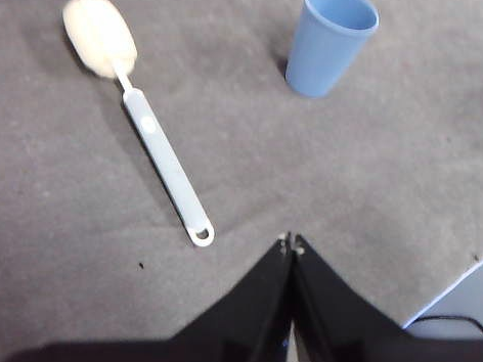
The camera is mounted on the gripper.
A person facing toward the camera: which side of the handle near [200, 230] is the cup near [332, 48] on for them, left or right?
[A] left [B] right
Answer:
A
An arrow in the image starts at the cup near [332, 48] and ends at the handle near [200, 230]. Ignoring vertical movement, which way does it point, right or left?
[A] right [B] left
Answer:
B
